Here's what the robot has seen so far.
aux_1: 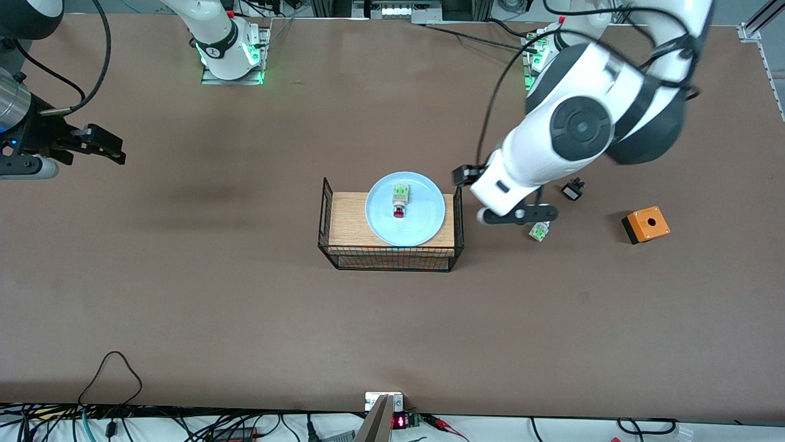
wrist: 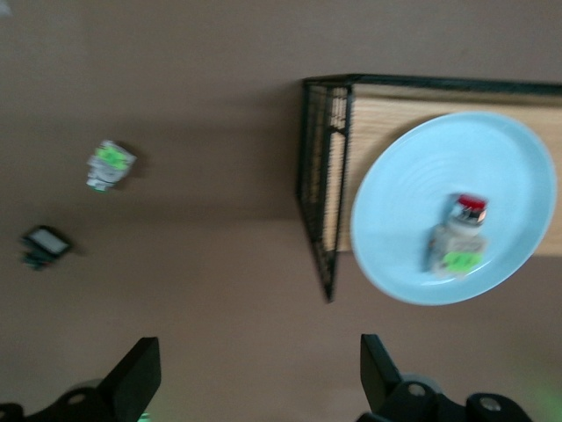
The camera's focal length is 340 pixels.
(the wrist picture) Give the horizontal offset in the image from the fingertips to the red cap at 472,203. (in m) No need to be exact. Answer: right: 0.17m
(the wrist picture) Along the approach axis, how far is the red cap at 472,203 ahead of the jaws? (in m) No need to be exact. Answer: 0.13m
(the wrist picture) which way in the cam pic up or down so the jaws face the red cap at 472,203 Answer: up
